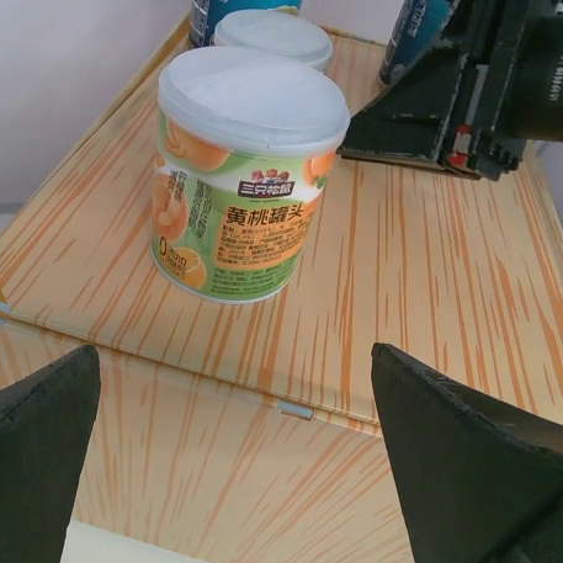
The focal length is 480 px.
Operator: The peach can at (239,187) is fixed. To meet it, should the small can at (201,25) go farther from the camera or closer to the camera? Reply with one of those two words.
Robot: closer
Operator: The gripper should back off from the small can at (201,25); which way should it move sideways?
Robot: right
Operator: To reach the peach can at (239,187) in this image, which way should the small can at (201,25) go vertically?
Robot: down
